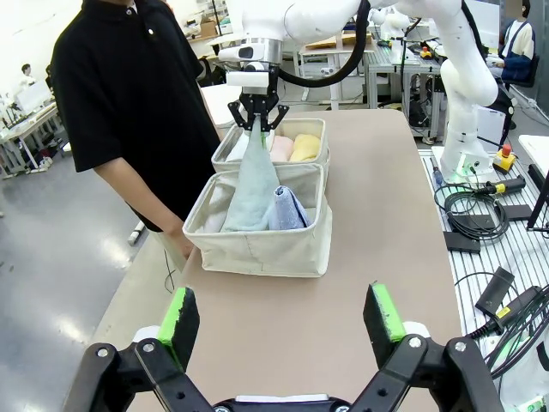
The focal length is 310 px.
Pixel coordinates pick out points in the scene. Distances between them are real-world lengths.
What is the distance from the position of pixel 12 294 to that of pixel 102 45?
2564 millimetres

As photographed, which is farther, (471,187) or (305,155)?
(471,187)

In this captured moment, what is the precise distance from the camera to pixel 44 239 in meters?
2.413

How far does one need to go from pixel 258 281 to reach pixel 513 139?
120.57 inches

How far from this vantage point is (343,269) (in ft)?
2.044

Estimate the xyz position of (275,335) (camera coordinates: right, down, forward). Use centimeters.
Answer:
(0.5, 22.9, 53.8)

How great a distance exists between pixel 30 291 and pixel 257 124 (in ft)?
8.182

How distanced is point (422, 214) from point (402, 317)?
28.8 cm

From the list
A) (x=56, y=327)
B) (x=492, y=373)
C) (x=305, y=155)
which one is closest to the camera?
(x=492, y=373)

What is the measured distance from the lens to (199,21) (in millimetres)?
3789

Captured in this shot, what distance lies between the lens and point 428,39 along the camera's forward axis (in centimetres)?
233.2

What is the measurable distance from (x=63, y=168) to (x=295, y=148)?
3888 millimetres

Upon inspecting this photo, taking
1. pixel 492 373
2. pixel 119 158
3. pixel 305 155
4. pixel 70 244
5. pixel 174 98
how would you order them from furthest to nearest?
pixel 70 244
pixel 305 155
pixel 174 98
pixel 119 158
pixel 492 373

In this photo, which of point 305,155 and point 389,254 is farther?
point 305,155

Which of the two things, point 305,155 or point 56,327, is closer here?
point 305,155

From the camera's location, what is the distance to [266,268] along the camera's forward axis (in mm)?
626

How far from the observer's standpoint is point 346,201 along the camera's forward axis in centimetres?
77.5

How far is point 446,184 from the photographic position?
37.59 inches

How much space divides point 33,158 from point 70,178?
1.287 m

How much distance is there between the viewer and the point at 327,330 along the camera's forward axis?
53.0 cm

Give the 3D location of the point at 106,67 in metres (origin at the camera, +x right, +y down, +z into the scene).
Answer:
(-0.372, -0.318, 0.577)

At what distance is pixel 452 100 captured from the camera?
0.872 meters

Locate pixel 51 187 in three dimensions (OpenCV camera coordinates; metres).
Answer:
(-2.749, -0.274, 3.178)
